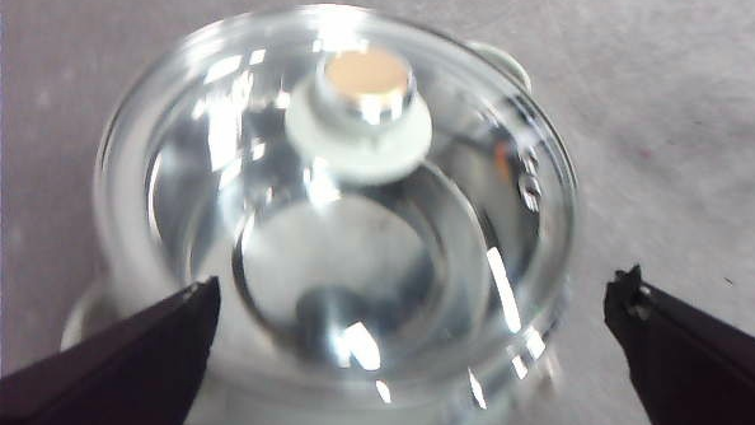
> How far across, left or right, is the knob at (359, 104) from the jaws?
2.5 cm left to line up with the knob at (359, 104).
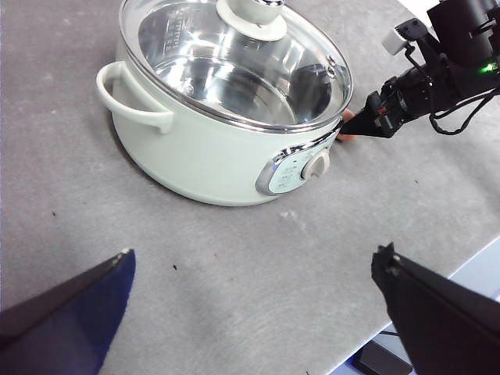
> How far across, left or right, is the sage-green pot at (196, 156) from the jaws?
5.3 cm left to line up with the sage-green pot at (196, 156).
